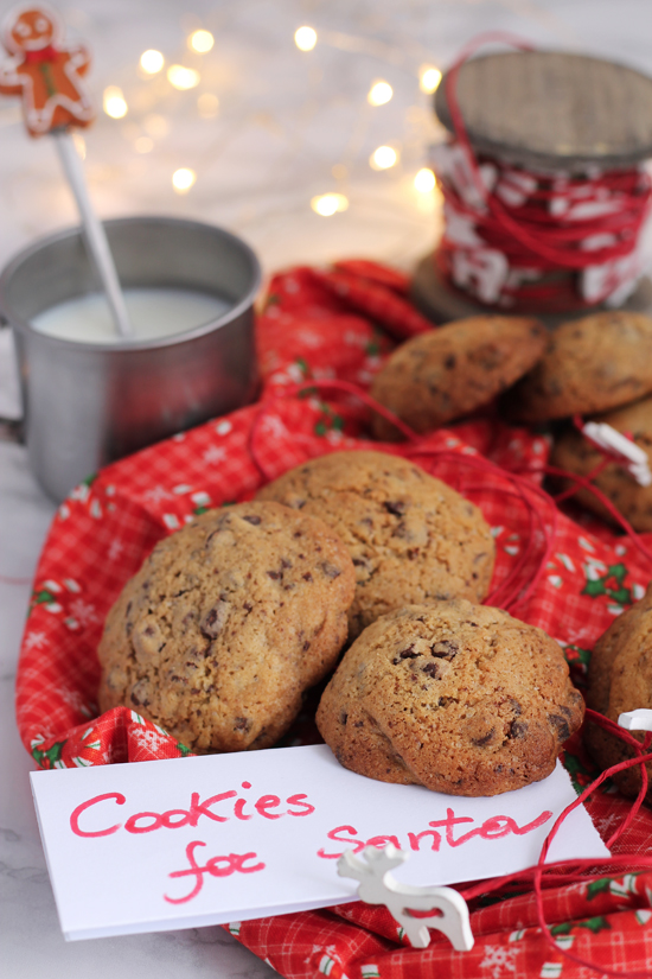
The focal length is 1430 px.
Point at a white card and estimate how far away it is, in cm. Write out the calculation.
Position in the image: (268, 836)
Edges: (45, 845), (590, 821)
Size in the image = √((590 - 45)² + (845 - 821)²) = 546 px
Physical size ≈ 13.2 cm
Distance = focal length · physical size / size in the image = 1430 · 13.2 / 546 = 34.6 cm
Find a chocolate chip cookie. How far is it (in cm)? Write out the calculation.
Position in the image: (452, 700)
Edges: (321, 700), (582, 700)
Size in the image = 582 - 321 = 261 px
Physical size ≈ 6.5 cm
Distance = focal length · physical size / size in the image = 1430 · 6.5 / 261 = 35.6 cm
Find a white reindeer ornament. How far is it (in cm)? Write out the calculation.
Position in the image: (408, 898)
Edges: (343, 853), (472, 942)
Size in the image = √((472 - 343)² + (942 - 853)²) = 157 px
Physical size ≈ 3.6 cm
Distance = focal length · physical size / size in the image = 1430 · 3.6 / 157 = 32.8 cm
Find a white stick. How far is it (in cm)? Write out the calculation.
Position in the image: (93, 233)
Edges: (59, 131), (128, 335)
Size in the image = √((128 - 59)² + (335 - 131)²) = 215 px
Physical size ≈ 7.1 cm
Distance = focal length · physical size / size in the image = 1430 · 7.1 / 215 = 47.2 cm
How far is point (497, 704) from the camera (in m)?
0.354
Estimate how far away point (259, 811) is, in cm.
35.2
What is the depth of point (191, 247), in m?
0.515
